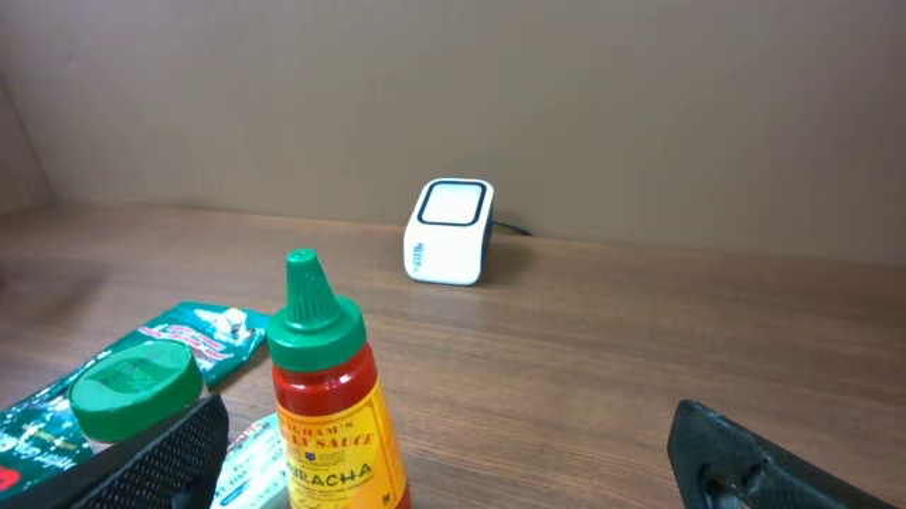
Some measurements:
Seen from the wrist camera, the green packet is offset from the fingertips by 11.0 in left.
The green packet lies ahead of the gripper tips, along the gripper axis, by 6.1 in.
The end effector reaches the bottle at (344,458) with its fingertips after moving 1.8 in left, 3.6 in down and 2.8 in forward.
Centering the tool tip on the package at (252,472) calls for a sideways translation of 4.4 in left.
Looking down the gripper's axis, the fingertips are behind the package at (252,472) by 4.4 in.
Looking through the wrist camera, the vertical separation between the gripper's forward line and the green packet is 7.1 in down.
